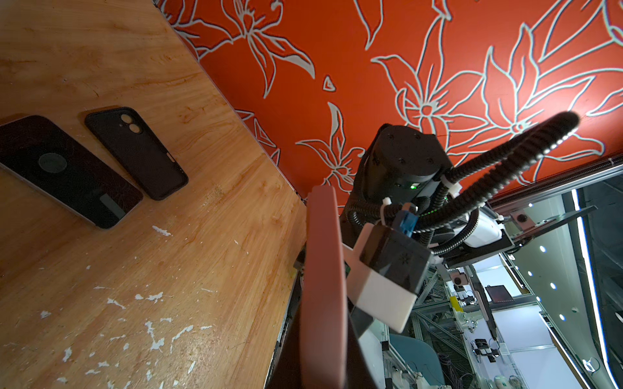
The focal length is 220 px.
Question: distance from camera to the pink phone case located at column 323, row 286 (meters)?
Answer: 0.064

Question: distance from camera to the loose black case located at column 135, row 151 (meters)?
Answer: 0.353

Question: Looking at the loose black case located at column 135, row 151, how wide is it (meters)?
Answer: 0.077

